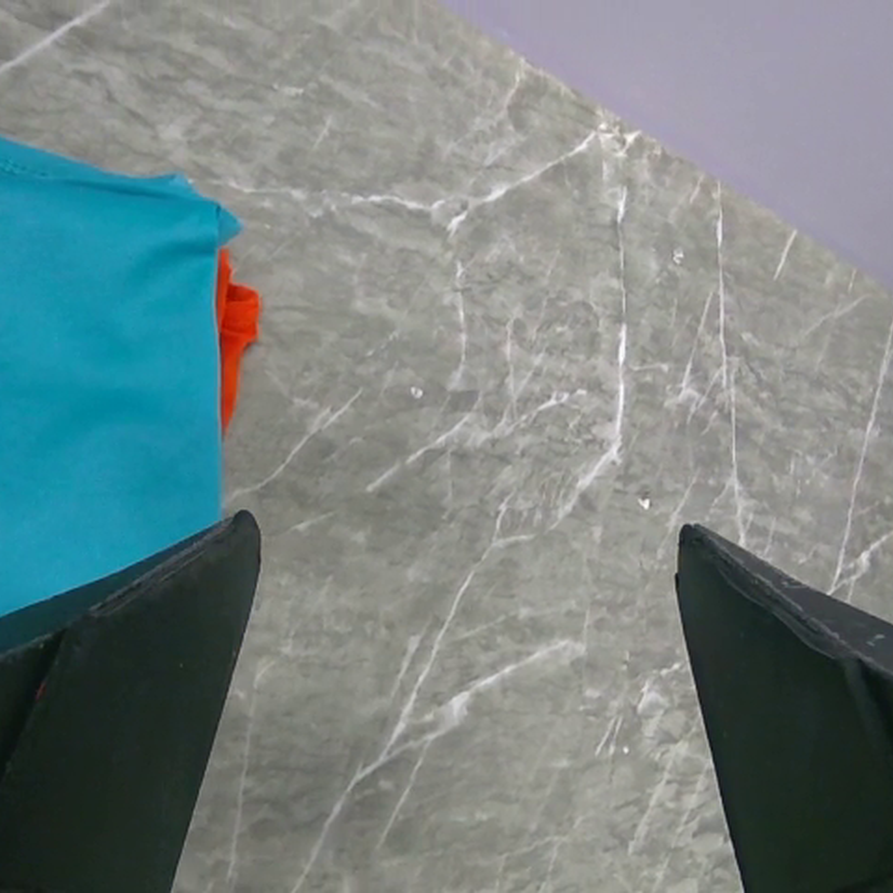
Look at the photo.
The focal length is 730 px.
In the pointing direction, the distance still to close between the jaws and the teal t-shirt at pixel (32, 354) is 10.8 cm.
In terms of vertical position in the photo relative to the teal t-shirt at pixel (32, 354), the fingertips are further down.
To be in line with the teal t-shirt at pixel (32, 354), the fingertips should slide 16.1 cm left.
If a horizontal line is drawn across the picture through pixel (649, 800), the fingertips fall above it.
